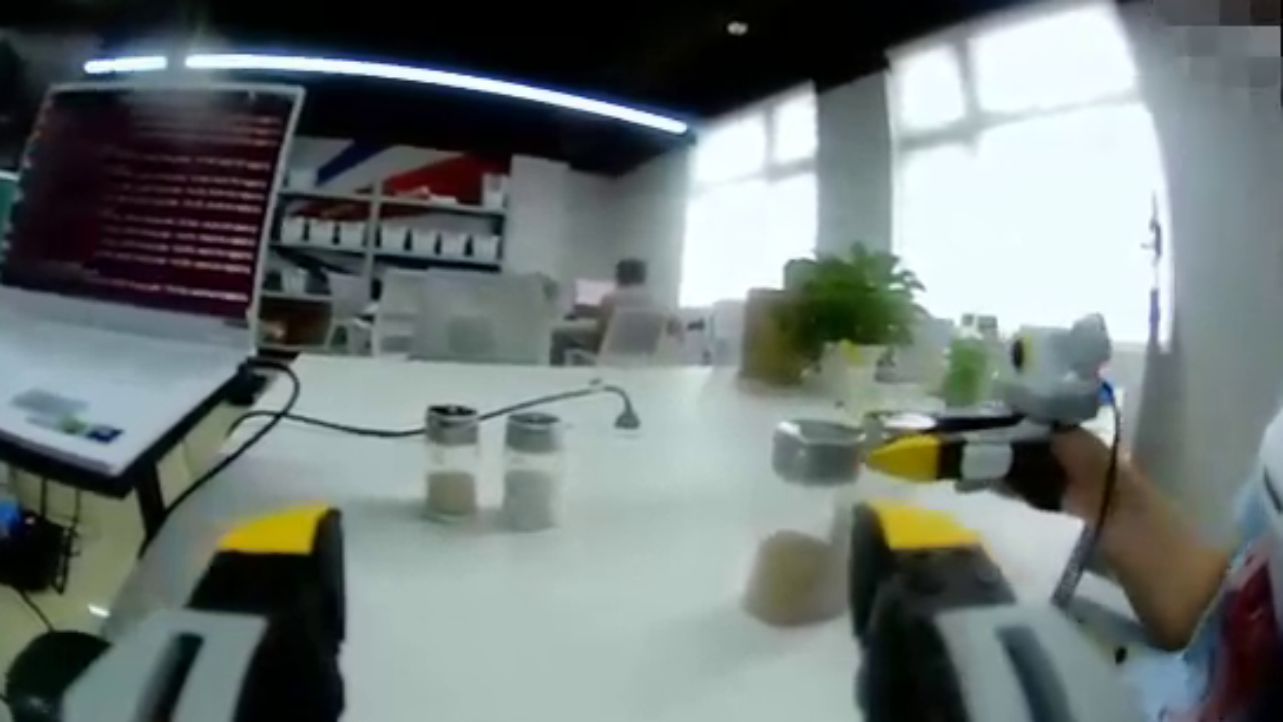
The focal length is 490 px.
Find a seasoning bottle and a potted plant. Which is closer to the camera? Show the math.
Seasoning bottle: pixel (531, 437), depth ≈ 36.8 cm
Potted plant: pixel (852, 307), depth ≈ 101.9 cm
Comparison: 36.8 < 101.9
Closer to the camera: seasoning bottle
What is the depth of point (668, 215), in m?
4.966
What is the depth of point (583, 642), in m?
0.224
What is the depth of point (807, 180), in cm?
329.3
